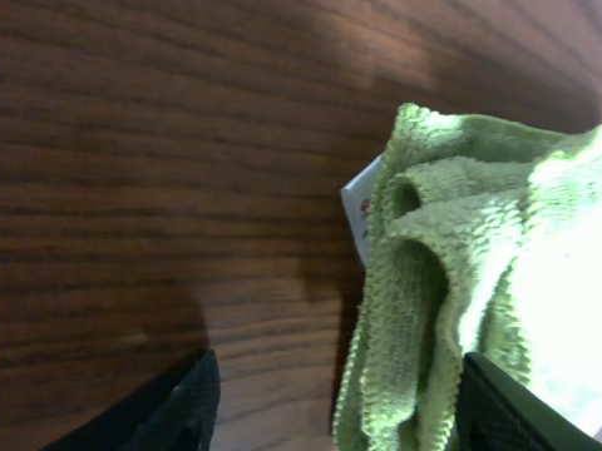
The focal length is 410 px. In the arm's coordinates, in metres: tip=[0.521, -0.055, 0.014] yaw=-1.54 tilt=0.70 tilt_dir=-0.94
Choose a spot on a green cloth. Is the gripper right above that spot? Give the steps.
Green cloth: at (529, 218)
Where the gripper would land: (288, 343)
Error right in the image ≈ 0.037 m
Error up in the image ≈ 0.036 m
Image right, in the arm's axes = (cos(yaw), sin(yaw)) = (cos(-1.54), sin(-1.54)) = (0.031, -1.000)
Image up, in the arm's axes = (-sin(yaw), cos(yaw)) = (1.000, 0.031)
Move = error right · image right + error up · image up = 0.037 · (0.031, -1.000) + 0.036 · (1.000, 0.031) = (0.037, -0.036) m
Goal = tip + move = (0.521, -0.055) + (0.037, -0.036) = (0.558, -0.091) m
Length of the move = √(0.037² + (-0.036)²) = 0.052 m
Lined up (within 0.02 m)? 0.052 ≥ 0.02, so no
